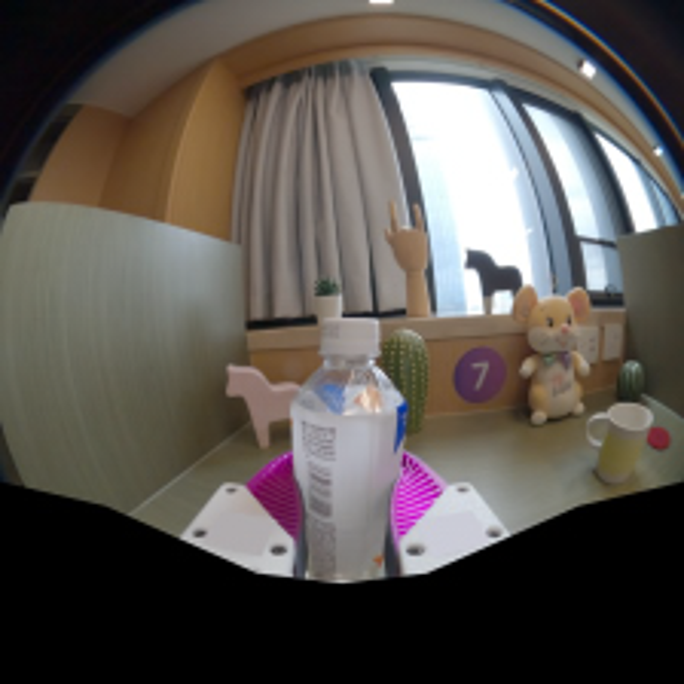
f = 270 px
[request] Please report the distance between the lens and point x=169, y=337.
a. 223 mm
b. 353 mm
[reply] b. 353 mm
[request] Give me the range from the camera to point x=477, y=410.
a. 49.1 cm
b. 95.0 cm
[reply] a. 49.1 cm
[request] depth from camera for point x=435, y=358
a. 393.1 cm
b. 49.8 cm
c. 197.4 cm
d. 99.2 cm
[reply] b. 49.8 cm
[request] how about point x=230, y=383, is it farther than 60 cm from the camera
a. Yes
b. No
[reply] b. No
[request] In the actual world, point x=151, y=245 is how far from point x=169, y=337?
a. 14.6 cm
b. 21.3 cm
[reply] a. 14.6 cm
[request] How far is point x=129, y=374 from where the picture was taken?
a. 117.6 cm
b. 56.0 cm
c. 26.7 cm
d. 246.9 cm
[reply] c. 26.7 cm
